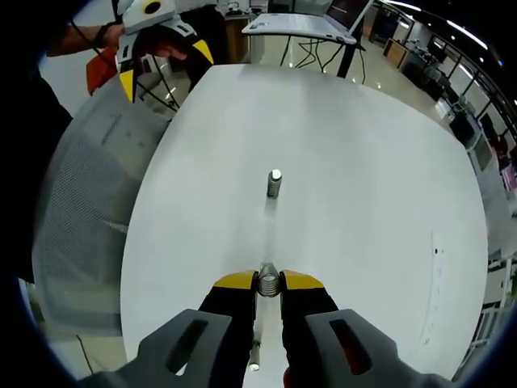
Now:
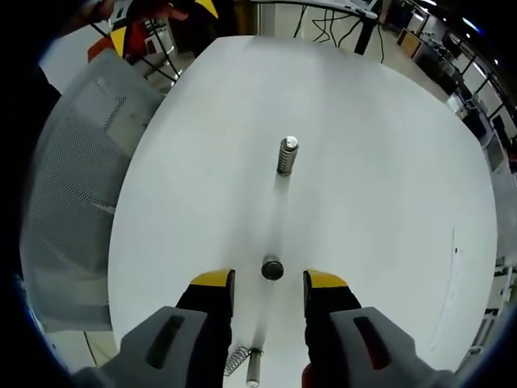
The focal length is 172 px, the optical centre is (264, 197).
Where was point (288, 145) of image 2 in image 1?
[274, 176]
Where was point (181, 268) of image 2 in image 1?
[189, 278]
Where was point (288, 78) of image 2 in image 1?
[276, 109]
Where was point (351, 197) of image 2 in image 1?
[330, 213]
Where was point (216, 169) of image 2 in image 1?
[217, 194]
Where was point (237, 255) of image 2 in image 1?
[234, 267]
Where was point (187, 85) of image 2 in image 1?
[186, 116]
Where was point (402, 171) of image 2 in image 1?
[379, 186]
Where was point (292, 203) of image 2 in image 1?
[279, 221]
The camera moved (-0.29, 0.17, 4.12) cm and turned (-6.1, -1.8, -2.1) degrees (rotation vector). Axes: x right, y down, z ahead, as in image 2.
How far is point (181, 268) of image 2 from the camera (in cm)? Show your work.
In image 1: (189, 278)
Lens distortion: too large to triangulate
Depth by eye ≈ 15.9 cm
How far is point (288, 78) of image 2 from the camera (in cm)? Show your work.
In image 1: (276, 109)
Lens distortion: too large to triangulate
Depth by eye ≈ 23.7 cm
